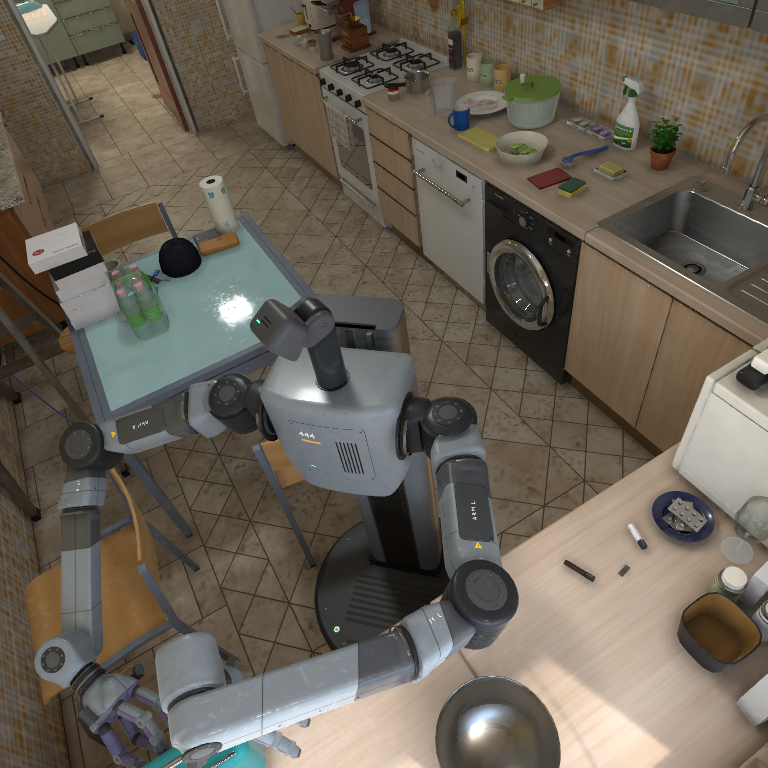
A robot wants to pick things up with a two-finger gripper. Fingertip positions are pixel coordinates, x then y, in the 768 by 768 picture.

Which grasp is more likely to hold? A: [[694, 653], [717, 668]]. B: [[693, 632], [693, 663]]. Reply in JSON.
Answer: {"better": "B", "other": "too_narrow"}

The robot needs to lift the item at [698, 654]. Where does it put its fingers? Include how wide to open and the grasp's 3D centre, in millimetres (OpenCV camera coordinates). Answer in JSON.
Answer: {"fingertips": [[698, 669], [700, 639]], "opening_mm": 57, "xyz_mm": [597, 512, 1113]}

